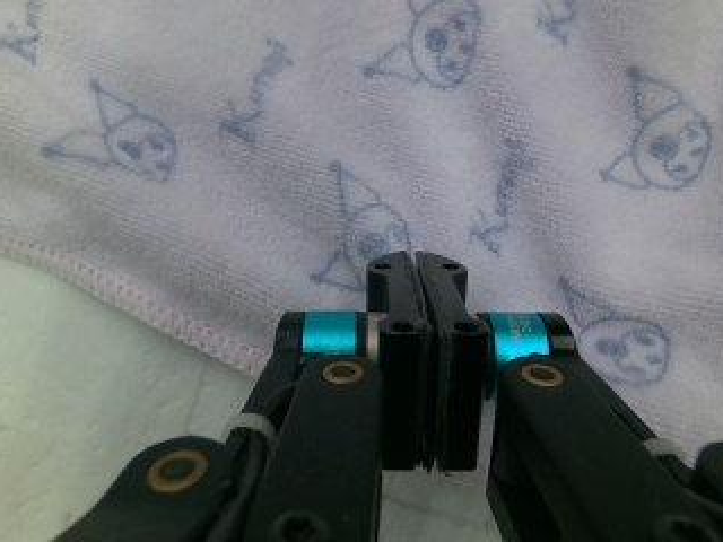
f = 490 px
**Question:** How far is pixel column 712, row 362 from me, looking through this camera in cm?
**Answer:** 10.9 centimeters

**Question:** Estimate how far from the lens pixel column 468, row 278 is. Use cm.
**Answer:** 9.4 centimeters

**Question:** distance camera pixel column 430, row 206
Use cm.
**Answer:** 11.3 centimeters

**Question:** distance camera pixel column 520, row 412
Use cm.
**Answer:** 6.6 centimeters

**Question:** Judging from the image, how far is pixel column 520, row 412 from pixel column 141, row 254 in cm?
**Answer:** 9.0 centimeters

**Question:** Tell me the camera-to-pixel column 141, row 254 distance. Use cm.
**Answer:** 11.4 centimeters

